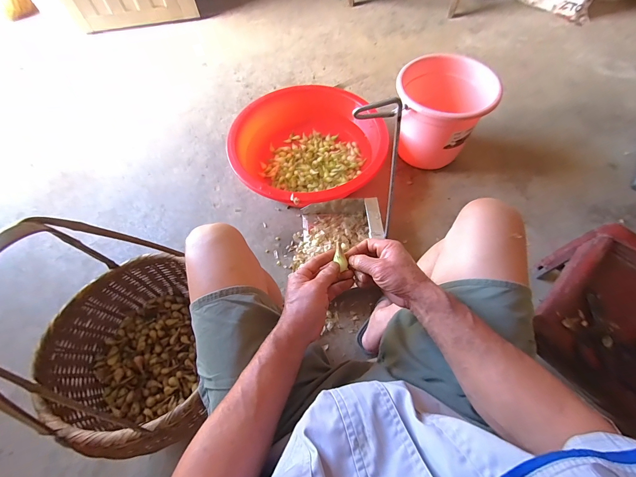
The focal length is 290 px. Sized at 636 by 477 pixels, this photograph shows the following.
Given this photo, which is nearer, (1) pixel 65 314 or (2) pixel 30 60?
(1) pixel 65 314

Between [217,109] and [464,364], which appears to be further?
[217,109]

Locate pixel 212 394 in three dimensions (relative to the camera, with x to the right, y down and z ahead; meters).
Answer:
(-0.141, 0.208, 0.393)

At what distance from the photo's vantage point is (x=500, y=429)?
1.091 ft

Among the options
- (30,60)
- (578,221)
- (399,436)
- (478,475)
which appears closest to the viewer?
(478,475)

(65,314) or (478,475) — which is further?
(65,314)

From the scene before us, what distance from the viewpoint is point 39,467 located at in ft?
2.422

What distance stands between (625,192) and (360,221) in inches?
39.54

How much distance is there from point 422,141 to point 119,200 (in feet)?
3.692

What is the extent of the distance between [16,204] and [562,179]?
2016mm

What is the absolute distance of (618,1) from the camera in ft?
5.658

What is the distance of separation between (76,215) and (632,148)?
2162 mm

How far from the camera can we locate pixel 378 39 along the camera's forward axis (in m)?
1.598

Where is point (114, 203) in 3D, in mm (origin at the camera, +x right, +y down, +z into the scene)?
(-750, -128, 1083)

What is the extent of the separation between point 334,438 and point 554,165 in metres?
1.408

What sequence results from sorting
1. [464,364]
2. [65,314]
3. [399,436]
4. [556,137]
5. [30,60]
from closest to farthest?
[399,436] → [464,364] → [65,314] → [556,137] → [30,60]

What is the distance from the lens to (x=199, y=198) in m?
1.095

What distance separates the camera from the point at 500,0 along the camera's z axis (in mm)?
1784

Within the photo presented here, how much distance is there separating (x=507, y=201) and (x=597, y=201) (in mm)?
328

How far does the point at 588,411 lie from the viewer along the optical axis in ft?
0.976

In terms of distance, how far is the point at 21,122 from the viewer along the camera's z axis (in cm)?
125.2

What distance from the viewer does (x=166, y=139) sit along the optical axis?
123.1cm

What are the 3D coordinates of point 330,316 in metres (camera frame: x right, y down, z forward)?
(0.037, 0.233, 0.882)
